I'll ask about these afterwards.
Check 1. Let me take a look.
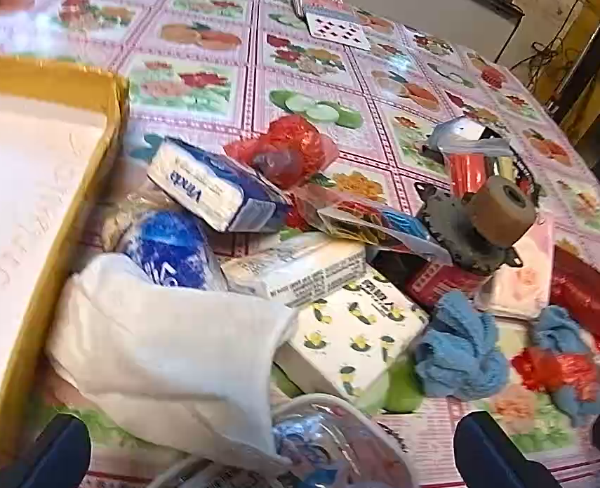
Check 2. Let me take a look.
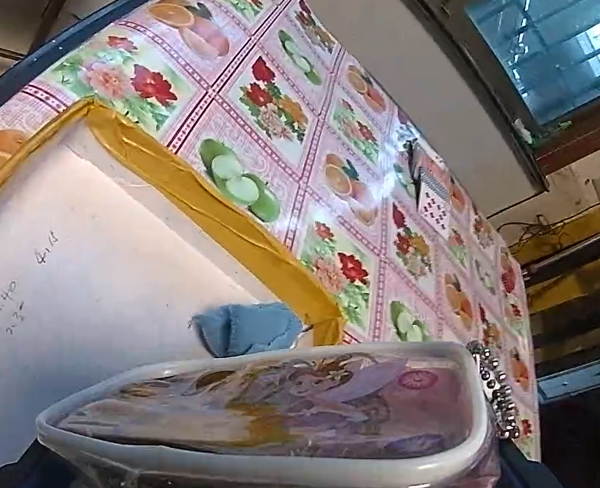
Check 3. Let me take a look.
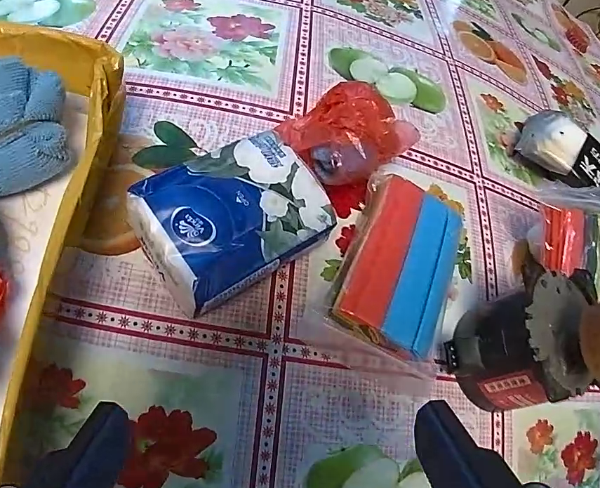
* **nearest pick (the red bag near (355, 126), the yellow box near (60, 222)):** the yellow box
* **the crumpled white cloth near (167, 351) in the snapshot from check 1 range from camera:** 14.5 centimetres
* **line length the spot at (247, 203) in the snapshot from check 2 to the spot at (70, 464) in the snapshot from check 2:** 27.7 centimetres
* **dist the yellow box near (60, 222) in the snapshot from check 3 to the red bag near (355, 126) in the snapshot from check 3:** 13.7 centimetres
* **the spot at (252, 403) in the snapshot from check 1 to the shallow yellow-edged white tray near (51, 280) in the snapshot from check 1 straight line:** 9.2 centimetres
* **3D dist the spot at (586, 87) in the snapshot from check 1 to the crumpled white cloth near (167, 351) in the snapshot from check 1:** 172.7 centimetres
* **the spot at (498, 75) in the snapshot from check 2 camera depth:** 139.3 centimetres
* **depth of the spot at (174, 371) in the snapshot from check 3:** 15.9 centimetres
